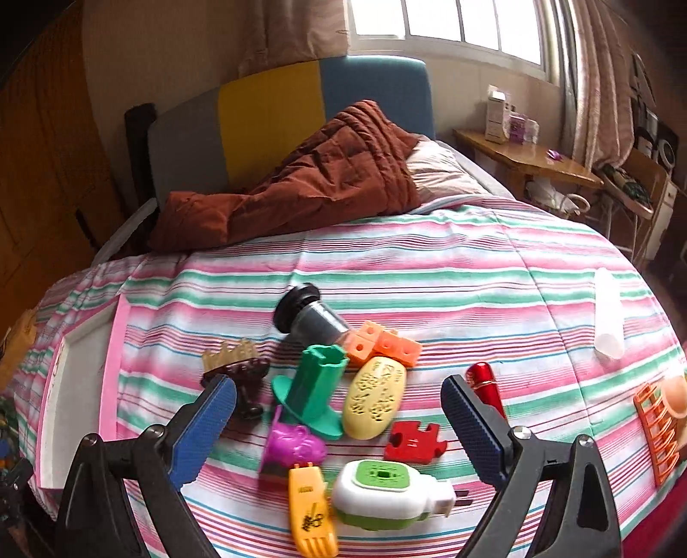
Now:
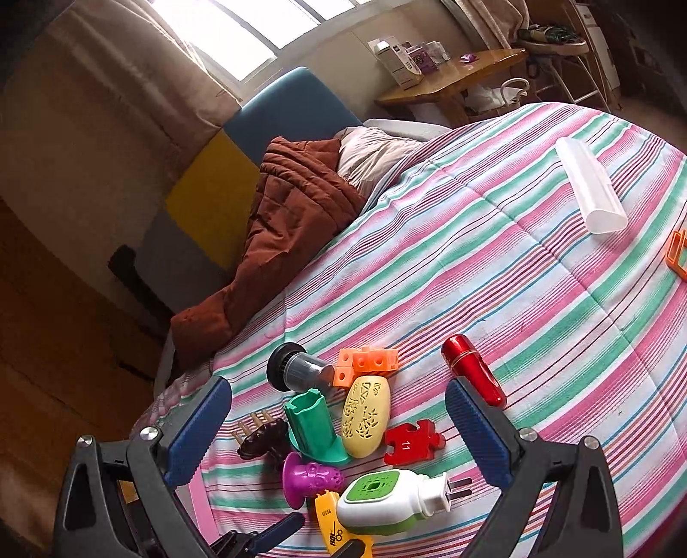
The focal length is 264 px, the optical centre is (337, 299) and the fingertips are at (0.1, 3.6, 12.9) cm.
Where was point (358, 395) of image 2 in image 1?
[379, 374]
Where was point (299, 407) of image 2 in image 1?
[327, 359]
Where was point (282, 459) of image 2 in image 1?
[250, 406]
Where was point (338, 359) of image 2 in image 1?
[360, 328]
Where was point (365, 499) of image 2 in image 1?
[381, 487]
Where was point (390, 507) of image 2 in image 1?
[408, 502]
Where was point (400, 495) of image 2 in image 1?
[416, 492]
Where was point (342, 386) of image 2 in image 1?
[355, 357]
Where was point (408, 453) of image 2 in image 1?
[413, 451]
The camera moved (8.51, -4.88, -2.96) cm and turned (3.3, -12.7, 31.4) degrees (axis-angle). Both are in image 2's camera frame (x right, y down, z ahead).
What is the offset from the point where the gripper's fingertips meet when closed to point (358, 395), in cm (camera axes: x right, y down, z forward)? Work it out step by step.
In image 1: (379, 374)
Lens distortion: small
Corrected for the turn = (379, 374) rotated by (-3.3, 12.7, -31.4) degrees = (482, 344)
Disparity in x = 482 - 358 = 124 px
Pixels from centre = 482 - 337 = 145 px
Depth = (focal length × move right - pixels from centre × move ahead) / disparity = (264 × 8.51 - 145 × (-2.96)) / 124 = (2246.64 - (-429.2)) / 124 = 2675.84 / 124 = 21.6 cm
Right of the camera ≈ 1.8 cm
Down from the camera ≈ 8.2 cm
Offset = (right, down, depth) - fingertips = (1.8, 8.2, 21.6) - (0.1, 3.6, 12.9) = (1.7, 4.6, 8.7) cm
Is that point where the fingertips would close? no
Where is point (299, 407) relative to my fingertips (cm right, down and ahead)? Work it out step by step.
In image 1: (327, 359)
Lens distortion: small
Corrected for the turn = (327, 359) rotated by (-3.3, 12.7, -31.4) degrees = (422, 357)
Disparity in x = 422 - 299 = 123 px
Pixels from centre = 422 - 337 = 85 px
Depth = (focal length × move right - pixels from centre × move ahead) / disparity = (264 × 8.51 - 85 × (-2.96)) / 123 = (2246.64 - (-251.6)) / 123 = 2498.24 / 123 = 20.3 cm
Right of the camera ≈ -3.1 cm
Down from the camera ≈ 8.9 cm
Offset = (right, down, depth) - fingertips = (-3.1, 8.9, 20.3) - (0.1, 3.6, 12.9) = (-3.2, 5.3, 7.4) cm
Is that point where the fingertips would close? no
